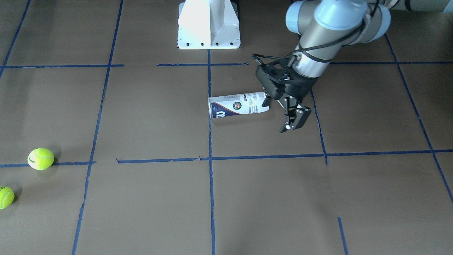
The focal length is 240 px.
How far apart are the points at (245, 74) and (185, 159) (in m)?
0.416
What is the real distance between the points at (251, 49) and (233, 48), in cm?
7.7
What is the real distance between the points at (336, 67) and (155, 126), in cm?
76.4
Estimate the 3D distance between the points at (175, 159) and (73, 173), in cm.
32.8
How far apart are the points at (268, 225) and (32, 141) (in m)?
0.831
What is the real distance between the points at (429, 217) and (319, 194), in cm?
35.5
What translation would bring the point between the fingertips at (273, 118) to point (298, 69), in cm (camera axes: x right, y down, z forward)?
2.1, -9.2, -15.8
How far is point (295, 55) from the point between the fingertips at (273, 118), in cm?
20.9
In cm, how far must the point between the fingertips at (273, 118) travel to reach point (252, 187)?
26.4
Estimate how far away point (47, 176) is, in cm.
78.5
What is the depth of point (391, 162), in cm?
85.4
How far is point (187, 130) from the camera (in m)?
0.872
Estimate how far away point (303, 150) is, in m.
0.857
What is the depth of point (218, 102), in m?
0.844
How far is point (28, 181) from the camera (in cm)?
77.8
